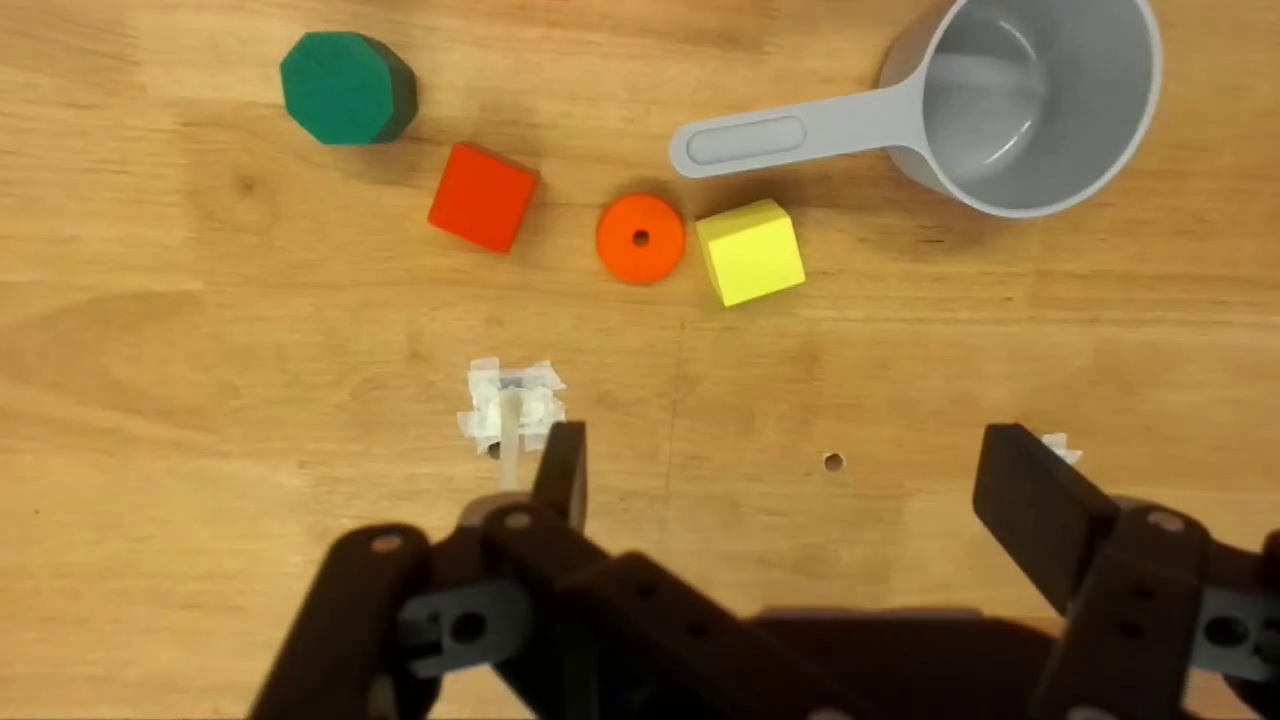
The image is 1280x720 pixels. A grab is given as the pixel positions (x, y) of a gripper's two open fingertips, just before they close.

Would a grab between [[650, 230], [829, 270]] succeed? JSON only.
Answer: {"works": true}

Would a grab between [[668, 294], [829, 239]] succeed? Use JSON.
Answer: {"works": true}

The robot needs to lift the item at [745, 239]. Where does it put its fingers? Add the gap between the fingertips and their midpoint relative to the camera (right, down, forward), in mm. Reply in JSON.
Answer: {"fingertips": [[680, 268], [806, 226]], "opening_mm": 56, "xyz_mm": [42, -49, 310]}

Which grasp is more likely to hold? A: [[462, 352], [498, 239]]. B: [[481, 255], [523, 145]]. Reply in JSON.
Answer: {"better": "B", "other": "finger_hits_object"}

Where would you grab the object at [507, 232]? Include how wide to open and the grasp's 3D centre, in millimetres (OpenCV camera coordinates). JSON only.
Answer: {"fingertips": [[422, 167], [552, 222]], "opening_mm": 54, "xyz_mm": [-62, -68, 295]}

